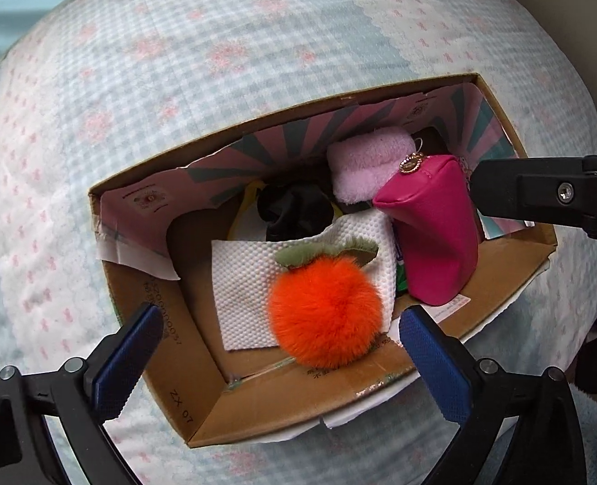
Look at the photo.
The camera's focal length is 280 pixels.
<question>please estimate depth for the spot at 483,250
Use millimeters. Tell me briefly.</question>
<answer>Relative to the camera, the spot at 483,250 sits at a depth of 231 mm.</answer>
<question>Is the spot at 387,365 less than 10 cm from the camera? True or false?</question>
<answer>false</answer>
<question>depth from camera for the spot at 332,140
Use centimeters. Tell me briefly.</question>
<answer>Looking through the camera, the spot at 332,140 is about 20.4 cm away.</answer>
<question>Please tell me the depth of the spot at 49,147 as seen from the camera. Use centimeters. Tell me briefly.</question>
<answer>The camera is separated from the spot at 49,147 by 22.9 cm.</answer>
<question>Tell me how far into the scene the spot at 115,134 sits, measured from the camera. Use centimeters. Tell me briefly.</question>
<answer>Measured from the camera, the spot at 115,134 is 23.8 cm away.</answer>
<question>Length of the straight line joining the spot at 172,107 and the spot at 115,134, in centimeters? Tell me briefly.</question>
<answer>The estimated distance from the spot at 115,134 to the spot at 172,107 is 7.0 cm.</answer>
